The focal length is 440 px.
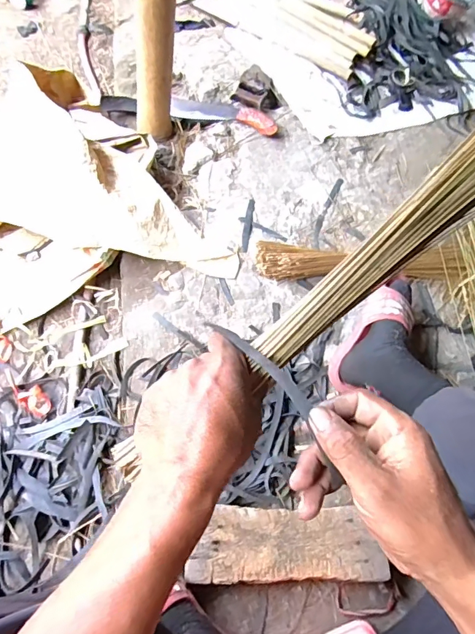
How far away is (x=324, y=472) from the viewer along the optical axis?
1.071 ft

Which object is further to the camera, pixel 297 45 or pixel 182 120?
pixel 297 45

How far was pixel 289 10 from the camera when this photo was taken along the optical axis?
1274 millimetres

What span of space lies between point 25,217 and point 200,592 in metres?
0.784

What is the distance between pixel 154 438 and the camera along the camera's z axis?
0.324 metres

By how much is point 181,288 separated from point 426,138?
2.638ft

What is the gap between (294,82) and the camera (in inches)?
46.12

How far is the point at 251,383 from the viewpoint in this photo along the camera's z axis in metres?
0.353

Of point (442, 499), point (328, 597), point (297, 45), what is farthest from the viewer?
point (297, 45)

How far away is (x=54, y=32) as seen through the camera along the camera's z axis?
4.240 feet

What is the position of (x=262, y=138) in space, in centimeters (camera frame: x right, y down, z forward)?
(6.1, -43.6, 107.4)

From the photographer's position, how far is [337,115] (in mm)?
1150

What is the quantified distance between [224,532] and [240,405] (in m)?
0.439

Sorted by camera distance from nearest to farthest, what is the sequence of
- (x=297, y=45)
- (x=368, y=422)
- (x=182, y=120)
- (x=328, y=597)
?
(x=368, y=422), (x=328, y=597), (x=182, y=120), (x=297, y=45)

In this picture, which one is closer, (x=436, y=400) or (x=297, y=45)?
(x=436, y=400)

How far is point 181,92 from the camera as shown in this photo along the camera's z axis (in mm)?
1155

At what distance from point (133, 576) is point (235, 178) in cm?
89.4

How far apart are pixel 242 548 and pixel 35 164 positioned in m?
0.841

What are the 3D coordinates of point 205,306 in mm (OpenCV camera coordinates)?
(-63, -21, 877)

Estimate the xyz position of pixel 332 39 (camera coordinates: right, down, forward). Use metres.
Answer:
(0.263, -0.771, 1.218)

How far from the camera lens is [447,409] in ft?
2.141

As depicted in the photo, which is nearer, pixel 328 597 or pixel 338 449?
pixel 338 449

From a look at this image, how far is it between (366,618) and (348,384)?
0.363 m
